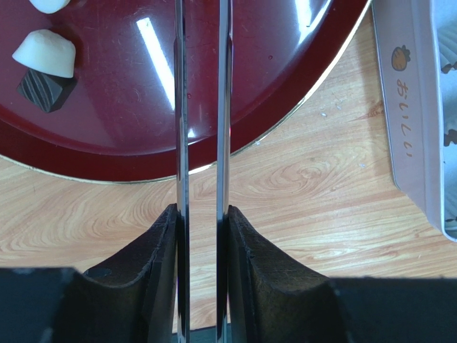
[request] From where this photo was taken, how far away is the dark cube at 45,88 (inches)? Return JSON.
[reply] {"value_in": 7.5}
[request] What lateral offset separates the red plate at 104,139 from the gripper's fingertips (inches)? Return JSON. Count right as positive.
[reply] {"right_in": -2.9}
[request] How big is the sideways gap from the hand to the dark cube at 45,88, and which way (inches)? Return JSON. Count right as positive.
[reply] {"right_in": -3.9}
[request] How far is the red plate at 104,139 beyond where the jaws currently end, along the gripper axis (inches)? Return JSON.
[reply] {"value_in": 3.2}
